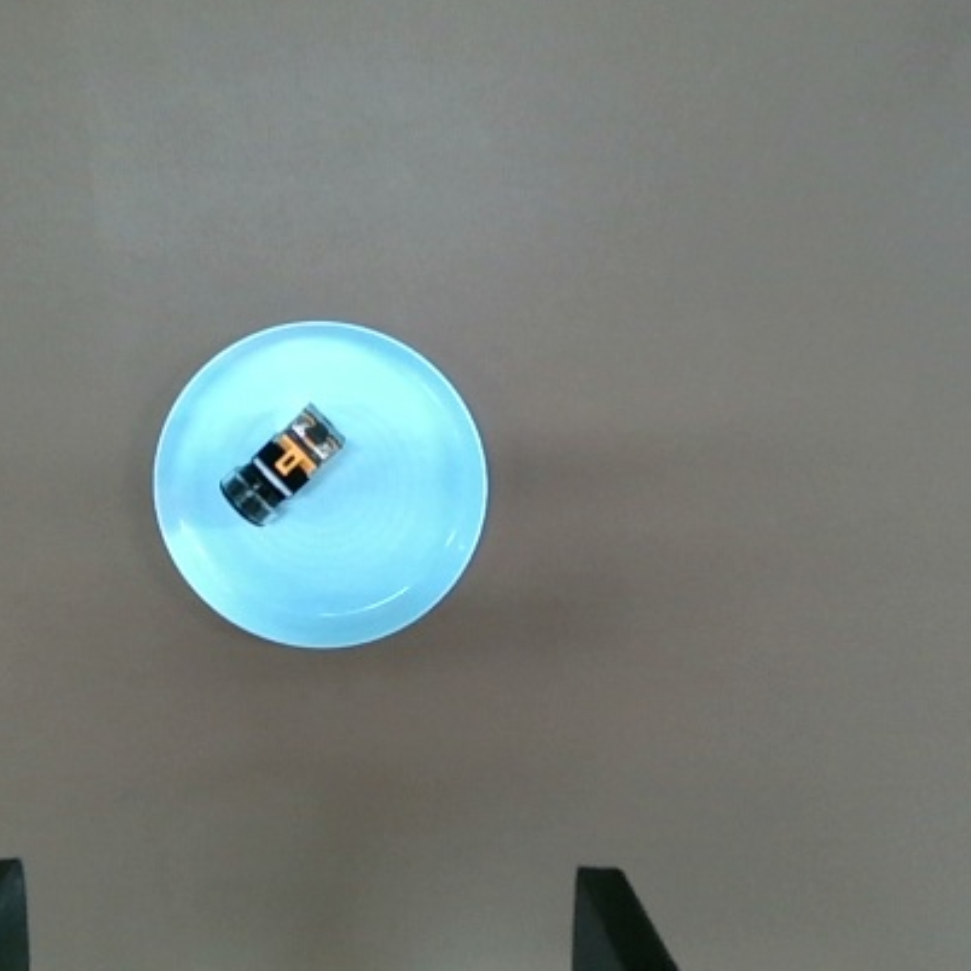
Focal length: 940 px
Camera frame vertical offset sign from the tool axis for the light blue plate at (373, 544):
Up.
L/R of the light blue plate at (373, 544) w.r.t. gripper:
Right.
fingertip approach distance the light blue plate at (373, 544):
38.2 cm.
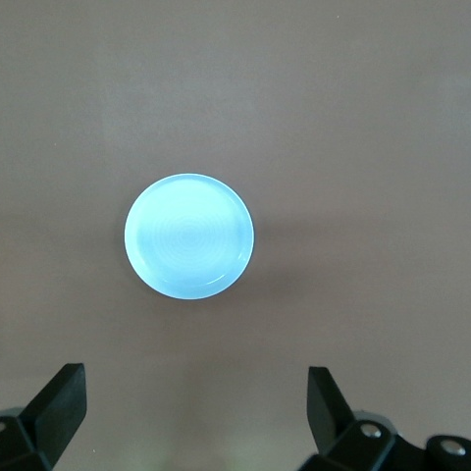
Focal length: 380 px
Camera frame vertical offset sign from the tool axis for the light blue plate at (188, 228):
Up.
L/R of the light blue plate at (188, 228) w.r.t. gripper:
Left.
fingertip approach distance the light blue plate at (188, 228):
39.8 cm.
